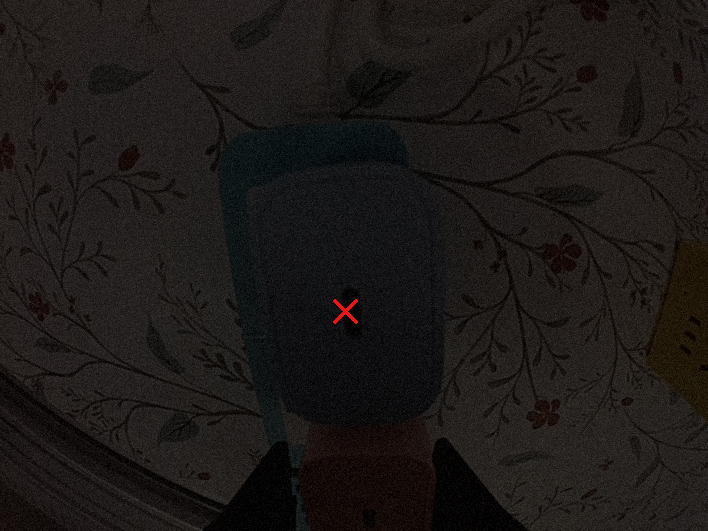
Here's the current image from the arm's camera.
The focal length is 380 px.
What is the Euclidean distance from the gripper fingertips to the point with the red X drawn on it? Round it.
6 cm
